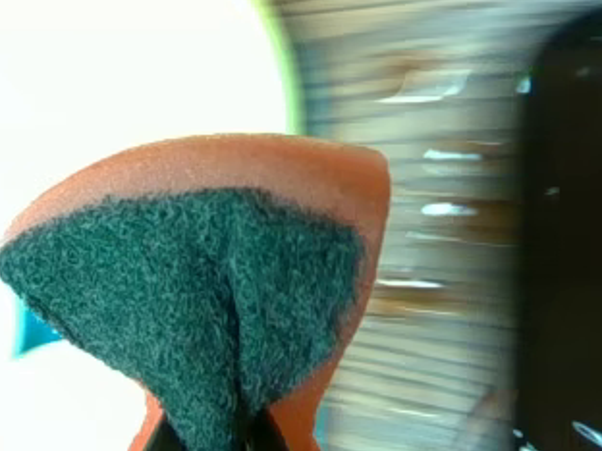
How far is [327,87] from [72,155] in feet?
0.444

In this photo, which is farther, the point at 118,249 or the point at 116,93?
the point at 116,93

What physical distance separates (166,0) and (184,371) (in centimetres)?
22.1

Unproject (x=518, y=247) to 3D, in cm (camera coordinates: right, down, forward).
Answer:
(8.1, 0.8, 25.1)

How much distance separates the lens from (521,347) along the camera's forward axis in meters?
0.257

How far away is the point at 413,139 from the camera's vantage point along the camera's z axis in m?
0.259

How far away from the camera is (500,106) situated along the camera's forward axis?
0.246m

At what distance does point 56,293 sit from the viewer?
3.45 inches

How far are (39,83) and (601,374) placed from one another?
0.915 ft

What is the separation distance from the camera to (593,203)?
239mm

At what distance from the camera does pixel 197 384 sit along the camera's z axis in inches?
3.21

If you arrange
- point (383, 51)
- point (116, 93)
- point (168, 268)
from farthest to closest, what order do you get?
point (116, 93) → point (383, 51) → point (168, 268)

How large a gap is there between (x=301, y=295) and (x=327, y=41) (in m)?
0.196

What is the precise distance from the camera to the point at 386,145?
0.864ft

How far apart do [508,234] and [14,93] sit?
24.4 centimetres

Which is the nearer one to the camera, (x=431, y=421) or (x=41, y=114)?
(x=431, y=421)

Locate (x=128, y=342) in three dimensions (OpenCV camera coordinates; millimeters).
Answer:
(-24, 16, 85)

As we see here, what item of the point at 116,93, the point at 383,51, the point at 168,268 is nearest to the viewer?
the point at 168,268

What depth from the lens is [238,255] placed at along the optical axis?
86 mm

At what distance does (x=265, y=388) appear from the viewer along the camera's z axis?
84 millimetres

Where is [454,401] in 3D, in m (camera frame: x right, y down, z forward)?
(0.062, 0.073, 0.272)

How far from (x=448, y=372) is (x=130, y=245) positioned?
0.211 m

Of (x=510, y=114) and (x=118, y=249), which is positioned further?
(x=510, y=114)
